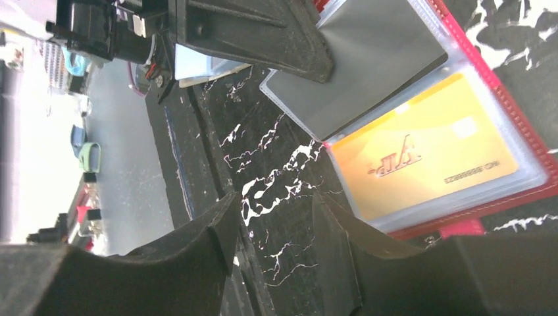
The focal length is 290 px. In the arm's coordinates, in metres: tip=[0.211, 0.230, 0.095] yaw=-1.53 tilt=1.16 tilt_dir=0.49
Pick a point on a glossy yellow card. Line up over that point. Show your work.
Glossy yellow card: pixel (431, 151)
Going straight down, the gripper lands at: (340, 195)
Error right in the picture ≈ 0.060 m
Error up in the picture ≈ 0.024 m
Picture right, in the arm's axes = (cos(yaw), sin(yaw)) = (cos(-1.53), sin(-1.53)) = (0.041, -0.999)
Picture up, in the arm's axes = (-sin(yaw), cos(yaw)) = (0.999, 0.041)
Move = error right × picture right + error up × picture up = 0.060 × (0.041, -0.999) + 0.024 × (0.999, 0.041) = (0.026, -0.059) m
Target = tip + move = (0.211, 0.230) + (0.026, -0.059) = (0.237, 0.171) m
Length of the move = √(0.026² + (-0.059)²) = 0.064 m
Lined up already (within 0.02 m)? 0.064 ≥ 0.02, so no
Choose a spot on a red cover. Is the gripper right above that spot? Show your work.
Red cover: pixel (503, 95)
Going straight down, the gripper lands at: (340, 195)
Error right in the picture ≈ 0.091 m
Error up in the picture ≈ 0.048 m
Picture right, in the arm's axes = (cos(yaw), sin(yaw)) = (cos(-1.53), sin(-1.53)) = (0.041, -0.999)
Picture up, in the arm's axes = (-sin(yaw), cos(yaw)) = (0.999, 0.041)
Move = error right × picture right + error up × picture up = 0.091 × (0.041, -0.999) + 0.048 × (0.999, 0.041) = (0.052, -0.089) m
Target = tip + move = (0.211, 0.230) + (0.052, -0.089) = (0.263, 0.141) m
Length of the move = √(0.052² + (-0.089)²) = 0.103 m
Lined up (within 0.02 m)? 0.103 ≥ 0.02, so no
